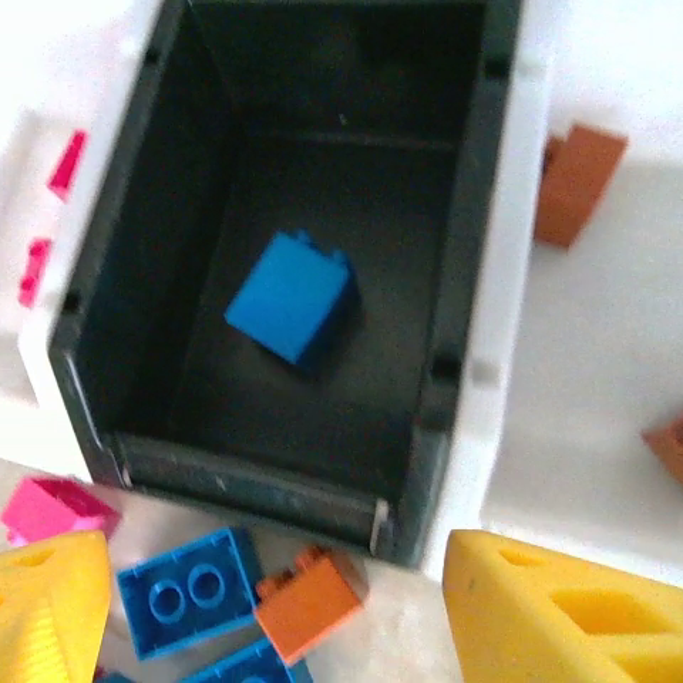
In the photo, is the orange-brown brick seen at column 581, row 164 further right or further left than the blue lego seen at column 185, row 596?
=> right
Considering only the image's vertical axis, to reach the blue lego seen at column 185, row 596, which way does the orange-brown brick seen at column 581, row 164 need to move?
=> down
